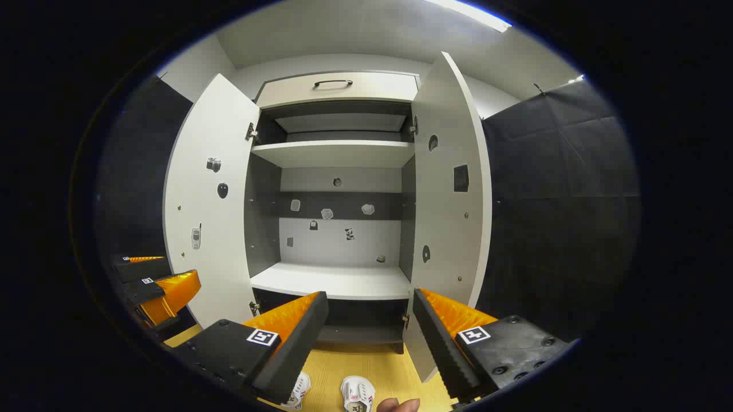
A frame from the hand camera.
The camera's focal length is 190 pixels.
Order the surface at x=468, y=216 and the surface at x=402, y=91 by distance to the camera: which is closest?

The surface at x=468, y=216.

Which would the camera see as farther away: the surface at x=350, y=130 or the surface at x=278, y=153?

The surface at x=350, y=130.

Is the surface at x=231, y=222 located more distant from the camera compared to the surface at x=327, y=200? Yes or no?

No.

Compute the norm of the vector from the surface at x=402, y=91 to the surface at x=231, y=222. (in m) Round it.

Approximately 0.59 m.

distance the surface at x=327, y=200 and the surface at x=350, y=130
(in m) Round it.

Approximately 0.34 m.

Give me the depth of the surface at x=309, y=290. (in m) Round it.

Approximately 0.42 m.

